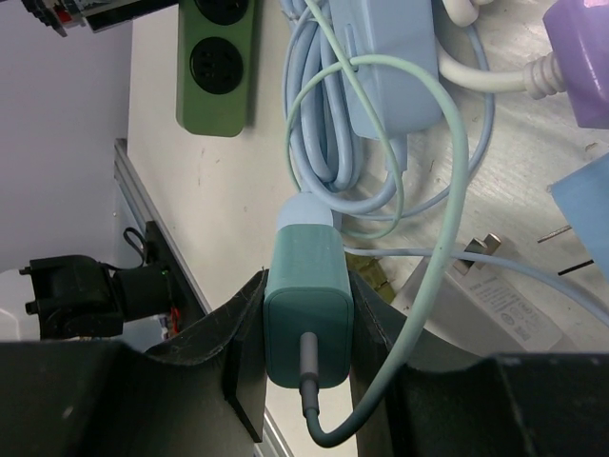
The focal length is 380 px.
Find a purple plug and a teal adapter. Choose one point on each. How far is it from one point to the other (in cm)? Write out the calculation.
Purple plug: at (576, 23), depth ≈ 8.7 cm
Teal adapter: at (307, 294), depth ≈ 11.1 cm
Offset in the image plane ≈ 9.2 cm
Depth offset = 11.1 - 8.7 = 2.4 cm
Total distance = √(offset in the image plane² + depth offset²) = √(9.2² + 2.4²) = 9.5 cm
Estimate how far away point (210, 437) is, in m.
0.068
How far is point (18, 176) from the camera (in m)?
0.568
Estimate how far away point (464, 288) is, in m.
0.144
